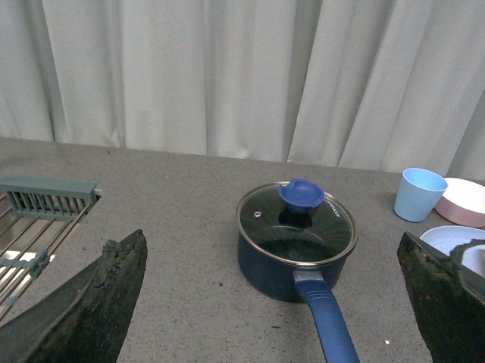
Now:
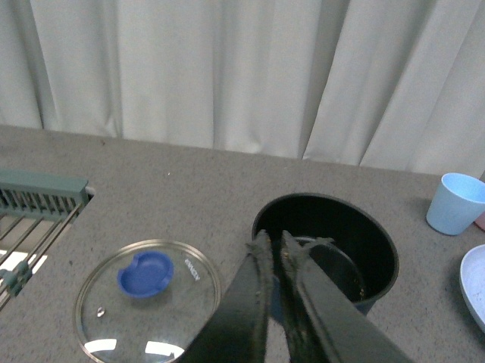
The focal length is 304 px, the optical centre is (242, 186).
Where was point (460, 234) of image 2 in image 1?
[423, 221]
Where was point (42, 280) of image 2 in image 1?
[60, 263]
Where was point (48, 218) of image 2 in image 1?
[60, 219]
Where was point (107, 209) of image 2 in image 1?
[113, 207]
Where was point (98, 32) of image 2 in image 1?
[104, 56]
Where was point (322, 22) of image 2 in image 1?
[296, 43]
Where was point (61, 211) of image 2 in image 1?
[71, 212]
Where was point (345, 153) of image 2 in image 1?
[325, 156]
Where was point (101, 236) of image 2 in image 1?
[109, 228]
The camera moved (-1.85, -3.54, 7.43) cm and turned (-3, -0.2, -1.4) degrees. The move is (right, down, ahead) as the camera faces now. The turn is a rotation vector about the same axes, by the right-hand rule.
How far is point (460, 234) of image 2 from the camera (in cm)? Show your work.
Match in image 1: (423, 221)
Lens distortion: small
Corrected for the turn = (423, 221) rotated by (3, 0.2, 1.4) degrees = (423, 209)
Disparity in x = 423 - 460 = -37 px
Pixels from centre = 423 - 242 = 181 px
Depth = (focal length * move right - pixels from centre * move ahead) / disparity = (304 * (-1.85) - 181 * 7.43) / (-37) = (-562.4 - 1344.83) / (-37) = -1907.23 / (-37) = 51.5 cm
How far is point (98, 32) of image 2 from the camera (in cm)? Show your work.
Match in image 1: (104, 56)
Lens distortion: small
Corrected for the turn = (104, 56) rotated by (3, 0.2, 1.4) degrees = (105, 34)
Disparity in x = 105 - 98 = 7 px, too small to triangulate
Estimated depth ~ 55.9 cm
